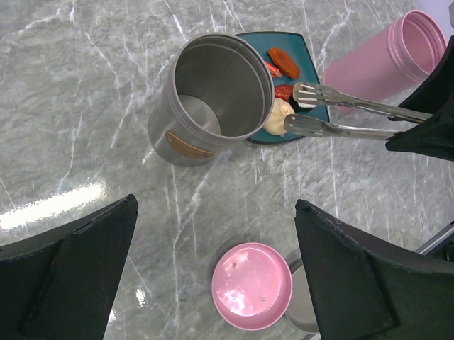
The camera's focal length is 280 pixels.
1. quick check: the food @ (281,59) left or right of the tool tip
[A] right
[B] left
[A] right
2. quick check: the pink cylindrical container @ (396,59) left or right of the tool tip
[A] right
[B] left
[A] right
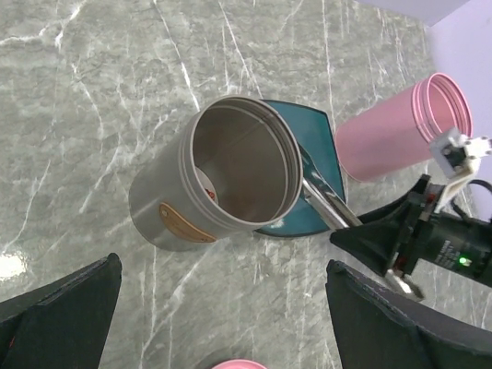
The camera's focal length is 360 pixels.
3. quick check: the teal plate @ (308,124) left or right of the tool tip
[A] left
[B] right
[B] right
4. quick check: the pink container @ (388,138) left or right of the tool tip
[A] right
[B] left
[A] right
